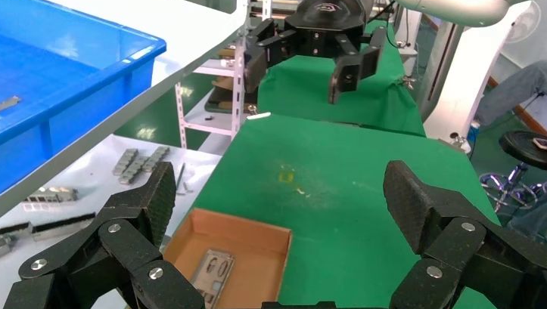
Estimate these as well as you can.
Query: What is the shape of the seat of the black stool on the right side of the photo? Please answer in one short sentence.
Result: The seat of the stool is round.
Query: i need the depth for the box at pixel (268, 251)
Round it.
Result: 58 cm
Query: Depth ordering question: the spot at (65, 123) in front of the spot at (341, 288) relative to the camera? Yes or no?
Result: Yes
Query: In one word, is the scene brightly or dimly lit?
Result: Brightly
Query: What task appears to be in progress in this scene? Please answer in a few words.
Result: Robotic handling of metal parts
